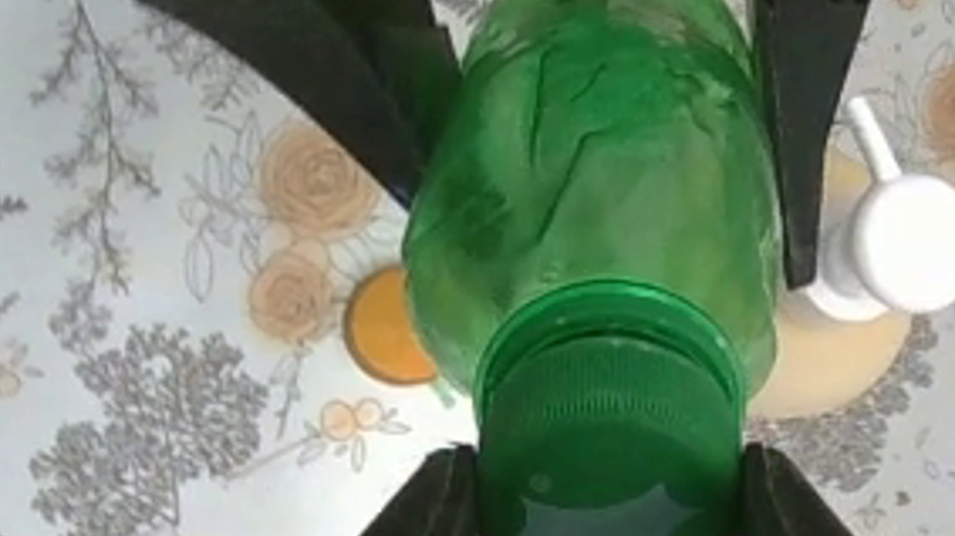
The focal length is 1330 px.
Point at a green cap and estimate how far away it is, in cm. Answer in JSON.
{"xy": [612, 382], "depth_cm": 13.9}
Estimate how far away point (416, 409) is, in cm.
44.0
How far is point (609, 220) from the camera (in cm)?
17.1
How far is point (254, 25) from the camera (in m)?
0.190
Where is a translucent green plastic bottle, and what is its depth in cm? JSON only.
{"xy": [592, 230], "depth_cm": 17.1}
